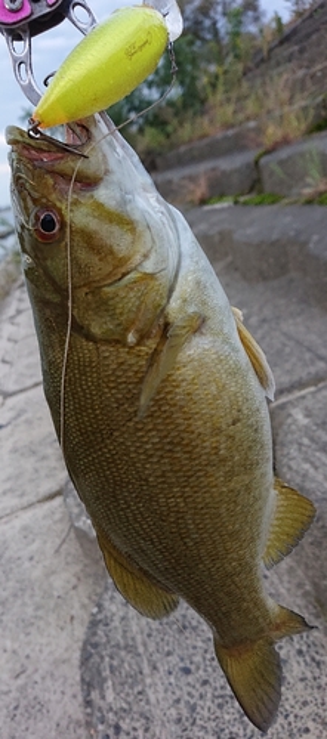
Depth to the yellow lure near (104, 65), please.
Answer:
Somewhere near 412 millimeters.
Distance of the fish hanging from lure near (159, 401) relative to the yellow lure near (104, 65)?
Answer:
Looks like 160 millimeters.
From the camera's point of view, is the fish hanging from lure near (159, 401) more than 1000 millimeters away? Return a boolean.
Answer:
false
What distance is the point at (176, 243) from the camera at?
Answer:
The camera is 503 millimeters from the point at (176, 243).
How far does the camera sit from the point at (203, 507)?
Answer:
Approximately 514 millimeters.
